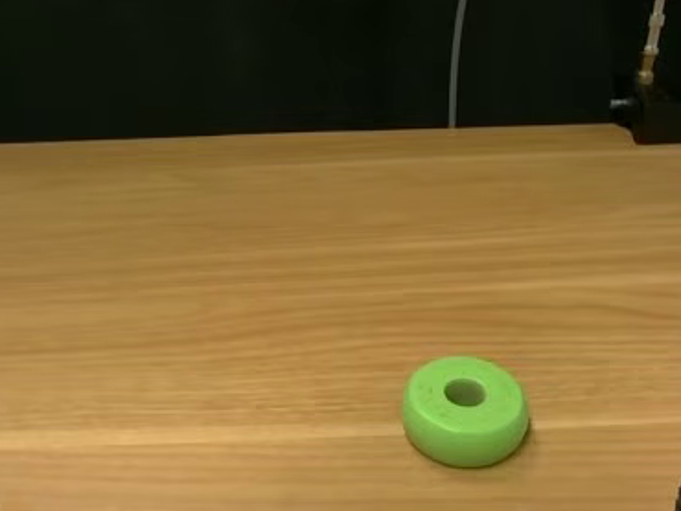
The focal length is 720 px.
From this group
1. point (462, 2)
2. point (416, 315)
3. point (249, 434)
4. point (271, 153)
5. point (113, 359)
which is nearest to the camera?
point (249, 434)

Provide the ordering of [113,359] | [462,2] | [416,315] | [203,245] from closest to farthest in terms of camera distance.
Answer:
[113,359] < [416,315] < [203,245] < [462,2]

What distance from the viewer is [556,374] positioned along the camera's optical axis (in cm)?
34.1

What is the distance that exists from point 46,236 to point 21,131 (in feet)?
1.04

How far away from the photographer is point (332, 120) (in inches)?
28.78

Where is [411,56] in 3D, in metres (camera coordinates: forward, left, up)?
(0.699, -0.068, 0.194)

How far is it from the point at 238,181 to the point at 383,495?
0.31 metres

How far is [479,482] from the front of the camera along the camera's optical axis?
0.936 feet

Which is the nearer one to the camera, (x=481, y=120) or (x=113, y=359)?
(x=113, y=359)

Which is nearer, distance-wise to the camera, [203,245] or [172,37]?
[203,245]

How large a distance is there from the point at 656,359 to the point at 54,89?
1.979 ft

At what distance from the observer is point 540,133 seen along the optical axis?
0.60 meters

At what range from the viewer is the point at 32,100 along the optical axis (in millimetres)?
710

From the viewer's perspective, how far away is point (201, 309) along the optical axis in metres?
0.39

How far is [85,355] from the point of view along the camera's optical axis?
0.36 metres

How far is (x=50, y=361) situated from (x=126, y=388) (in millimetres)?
48

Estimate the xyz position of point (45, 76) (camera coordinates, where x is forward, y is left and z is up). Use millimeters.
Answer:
(698, 291, 177)

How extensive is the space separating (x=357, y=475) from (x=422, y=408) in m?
0.04

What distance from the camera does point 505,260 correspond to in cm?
43.0

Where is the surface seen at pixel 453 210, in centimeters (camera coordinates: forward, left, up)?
(48.5, -7.5, 3.0)

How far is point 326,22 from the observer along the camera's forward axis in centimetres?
68.2

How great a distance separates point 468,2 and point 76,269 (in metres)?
0.44

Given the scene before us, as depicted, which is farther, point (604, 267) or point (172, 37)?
point (172, 37)
